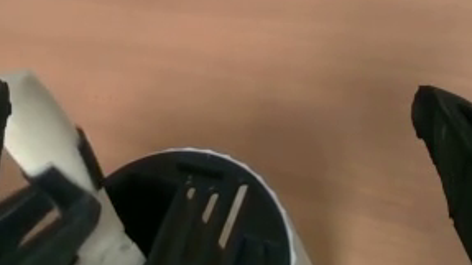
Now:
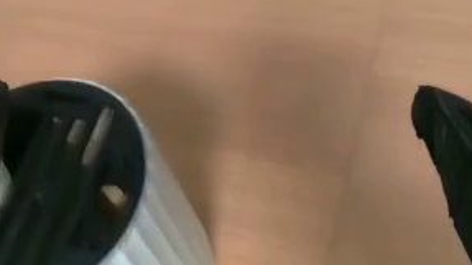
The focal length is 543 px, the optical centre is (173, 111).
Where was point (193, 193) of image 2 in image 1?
[315, 254]
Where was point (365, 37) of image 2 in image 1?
out of view
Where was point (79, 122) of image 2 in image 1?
[214, 199]
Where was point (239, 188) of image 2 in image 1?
[366, 252]
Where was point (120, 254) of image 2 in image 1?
out of view
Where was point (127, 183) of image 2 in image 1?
out of view
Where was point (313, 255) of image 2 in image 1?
out of view
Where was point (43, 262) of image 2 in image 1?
out of view
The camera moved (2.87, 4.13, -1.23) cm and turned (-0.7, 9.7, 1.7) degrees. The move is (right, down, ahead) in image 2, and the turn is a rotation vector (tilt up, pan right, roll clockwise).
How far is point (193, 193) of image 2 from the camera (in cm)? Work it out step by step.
Match in image 1: (315, 254)
Lens distortion: small
Corrected for the turn = (315, 254) rotated by (0.7, -9.7, -1.7) degrees = (224, 240)
Disparity in y = 240 - 193 = 47 px
Pixels from centre = 240 - 111 = 129 px
Depth = (focal length × move down - pixels from centre × move ahead) / disparity = (543 × 4.13 - 129 × (-1.23)) / 47 = (2242.59 - (-158.67)) / 47 = 2401.26 / 47 = 51.1 cm
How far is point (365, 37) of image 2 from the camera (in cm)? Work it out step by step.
Match in image 1: out of view, so can't triangulate
Depth ≈ 56.8 cm
